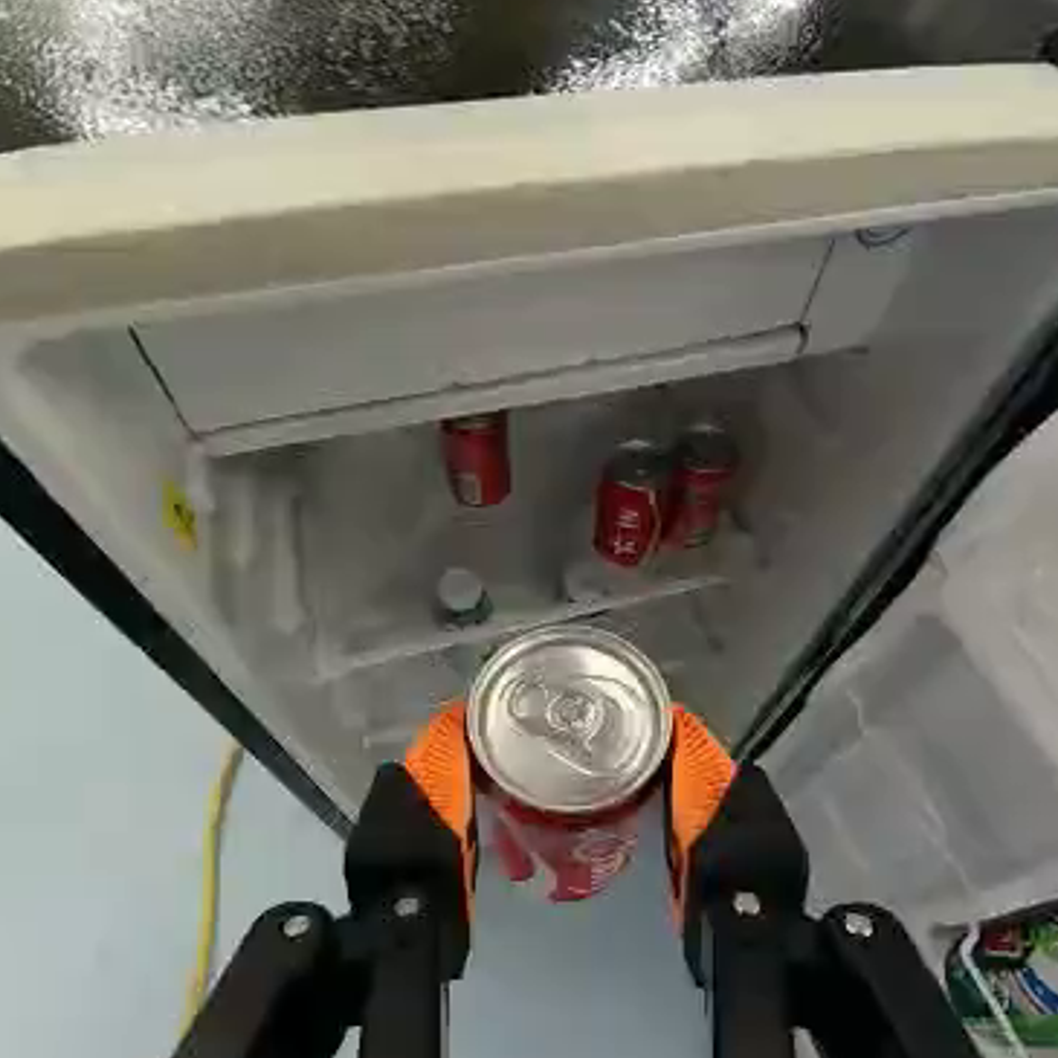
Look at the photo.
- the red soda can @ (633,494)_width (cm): 5.6
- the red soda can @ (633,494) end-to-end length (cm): 10.3
